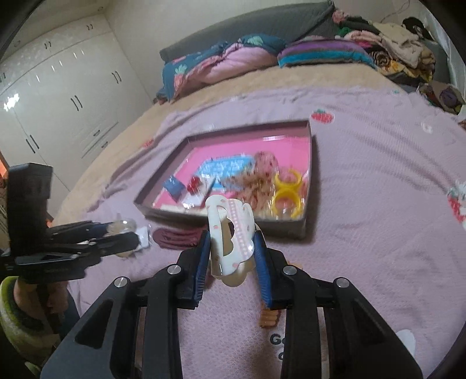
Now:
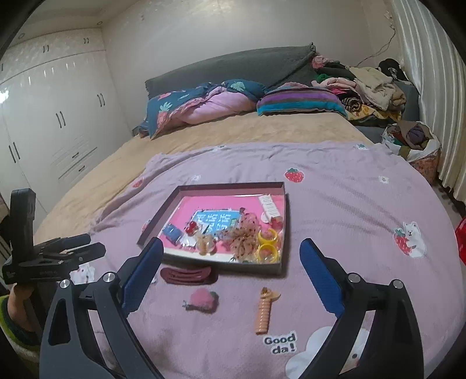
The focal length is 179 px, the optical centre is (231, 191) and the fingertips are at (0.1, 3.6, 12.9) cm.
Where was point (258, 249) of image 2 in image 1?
[273, 197]
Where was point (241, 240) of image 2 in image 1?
[254, 189]
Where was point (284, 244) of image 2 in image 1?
[311, 193]
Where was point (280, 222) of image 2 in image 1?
[305, 164]
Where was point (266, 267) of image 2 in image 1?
[285, 226]
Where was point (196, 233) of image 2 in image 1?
[199, 185]
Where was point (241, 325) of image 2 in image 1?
[241, 311]
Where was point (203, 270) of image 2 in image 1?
[201, 229]
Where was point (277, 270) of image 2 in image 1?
[300, 231]
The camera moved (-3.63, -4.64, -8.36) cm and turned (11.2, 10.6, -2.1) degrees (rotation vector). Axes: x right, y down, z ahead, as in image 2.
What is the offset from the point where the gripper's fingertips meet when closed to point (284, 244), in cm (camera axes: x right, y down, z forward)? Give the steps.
In image 1: (311, 193)
Lens distortion: too large to triangulate
Depth ≈ 31.1 cm
Right of the camera ≈ 9.9 cm
Down from the camera ≈ 9.6 cm
From the fingertips = (right, down, depth) − fingertips = (9.9, 9.6, 31.1) − (0.1, 3.6, 12.9) = (9.8, 6.0, 18.2) cm
Is that point where the fingertips would close? no
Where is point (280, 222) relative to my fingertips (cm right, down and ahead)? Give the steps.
In image 1: (305, 164)
Lens distortion: too large to triangulate
Depth ≈ 34.3 cm
Right of the camera ≈ 9.8 cm
Down from the camera ≈ 6.0 cm
From the fingertips = (right, down, depth) − fingertips = (9.8, 6.0, 34.3) − (0.1, 3.6, 12.9) = (9.7, 2.4, 21.4) cm
Is that point where the fingertips would close? no
